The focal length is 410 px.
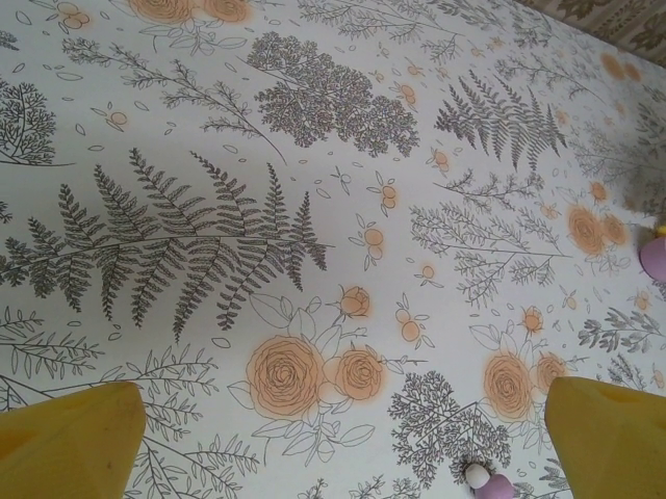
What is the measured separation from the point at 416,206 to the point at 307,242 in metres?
0.087

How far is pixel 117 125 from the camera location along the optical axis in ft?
0.692

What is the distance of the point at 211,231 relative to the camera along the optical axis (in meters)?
0.213

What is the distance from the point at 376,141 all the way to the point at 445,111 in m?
0.082

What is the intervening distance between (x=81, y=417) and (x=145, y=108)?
192 millimetres

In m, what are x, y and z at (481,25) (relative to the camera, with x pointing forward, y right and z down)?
(0.391, 0.141, -0.219)

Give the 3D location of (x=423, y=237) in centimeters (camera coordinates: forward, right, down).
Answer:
(27.0, 5.8, -0.8)

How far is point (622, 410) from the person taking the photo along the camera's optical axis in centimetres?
7.2

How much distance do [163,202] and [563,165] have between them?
13.40 inches

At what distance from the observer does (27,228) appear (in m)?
0.179

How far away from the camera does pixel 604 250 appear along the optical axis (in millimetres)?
349

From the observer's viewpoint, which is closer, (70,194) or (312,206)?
(70,194)

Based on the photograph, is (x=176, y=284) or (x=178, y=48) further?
(x=178, y=48)

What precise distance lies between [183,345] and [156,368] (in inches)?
0.59

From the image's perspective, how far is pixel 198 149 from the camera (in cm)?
22.5

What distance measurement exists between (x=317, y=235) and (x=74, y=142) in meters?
0.133

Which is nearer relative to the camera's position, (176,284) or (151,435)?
(151,435)

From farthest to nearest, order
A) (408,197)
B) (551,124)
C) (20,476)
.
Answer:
(551,124) → (408,197) → (20,476)

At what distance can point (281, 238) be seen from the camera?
0.747ft

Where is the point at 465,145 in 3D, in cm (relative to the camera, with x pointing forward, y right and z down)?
(32.0, 10.2, -8.3)

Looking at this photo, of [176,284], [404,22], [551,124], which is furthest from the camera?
[551,124]

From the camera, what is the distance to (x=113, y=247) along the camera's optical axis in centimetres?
19.1

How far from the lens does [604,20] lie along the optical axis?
51.3 centimetres
